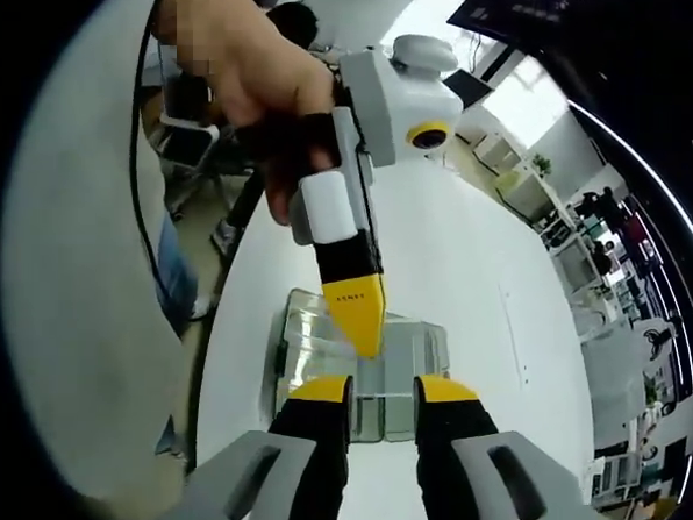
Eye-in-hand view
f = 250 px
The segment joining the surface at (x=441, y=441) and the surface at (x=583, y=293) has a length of 217 cm.
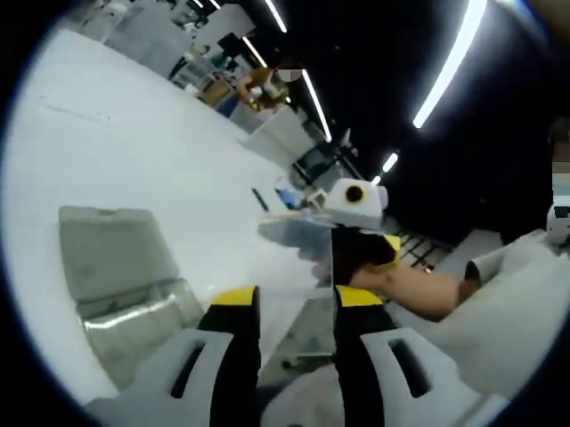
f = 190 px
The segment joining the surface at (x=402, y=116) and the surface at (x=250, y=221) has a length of 372 cm.
